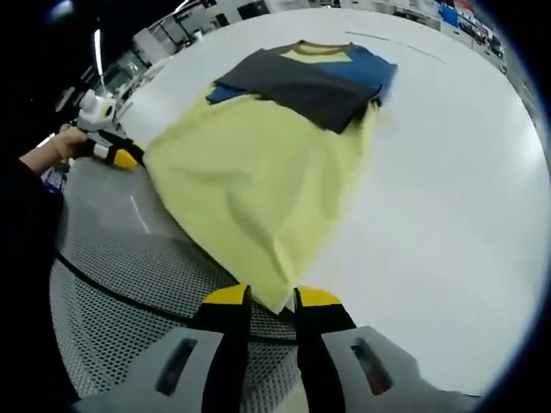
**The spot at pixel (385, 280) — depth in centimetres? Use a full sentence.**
The depth at the spot at pixel (385, 280) is 11.2 cm.

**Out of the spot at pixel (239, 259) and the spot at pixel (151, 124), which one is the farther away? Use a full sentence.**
Comparing how far the spot at pixel (239, 259) and the spot at pixel (151, 124) are from the camera, the farther is the spot at pixel (151, 124).

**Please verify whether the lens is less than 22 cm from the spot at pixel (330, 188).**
Yes

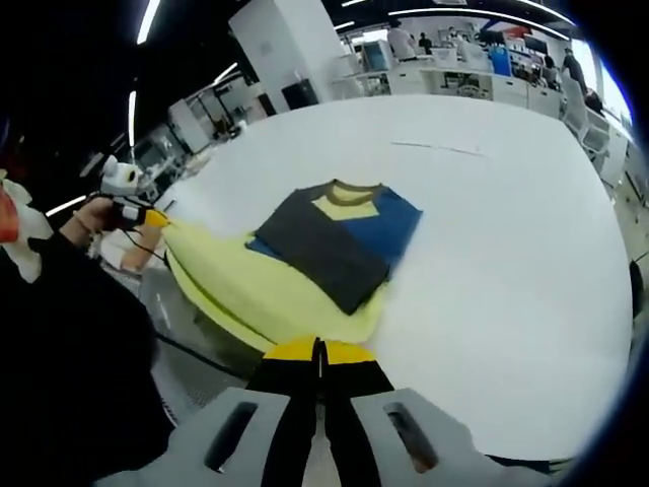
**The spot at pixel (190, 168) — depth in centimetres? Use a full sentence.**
The depth at the spot at pixel (190, 168) is 126.4 cm.

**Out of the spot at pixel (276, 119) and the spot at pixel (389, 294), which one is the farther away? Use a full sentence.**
Comparing how far the spot at pixel (276, 119) and the spot at pixel (389, 294) are from the camera, the farther is the spot at pixel (276, 119).

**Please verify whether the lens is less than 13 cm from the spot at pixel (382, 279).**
No

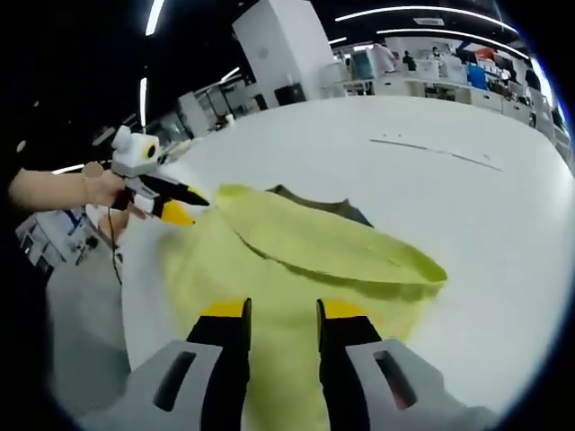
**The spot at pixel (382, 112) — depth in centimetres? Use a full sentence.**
The depth at the spot at pixel (382, 112) is 47.7 cm.

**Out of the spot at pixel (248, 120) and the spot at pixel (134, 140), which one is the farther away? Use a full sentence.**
Comparing how far the spot at pixel (248, 120) and the spot at pixel (134, 140) are from the camera, the farther is the spot at pixel (248, 120).

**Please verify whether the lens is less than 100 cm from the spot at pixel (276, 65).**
No

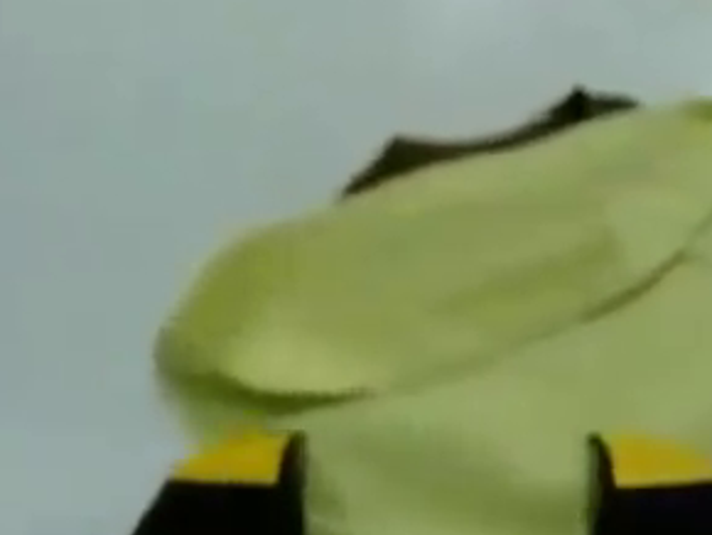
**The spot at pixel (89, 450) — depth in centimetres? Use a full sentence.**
The depth at the spot at pixel (89, 450) is 13.6 cm.

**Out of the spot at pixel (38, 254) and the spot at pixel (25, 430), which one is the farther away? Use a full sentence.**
Comparing how far the spot at pixel (38, 254) and the spot at pixel (25, 430) are from the camera, the farther is the spot at pixel (38, 254).

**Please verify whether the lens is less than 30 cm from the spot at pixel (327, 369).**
Yes

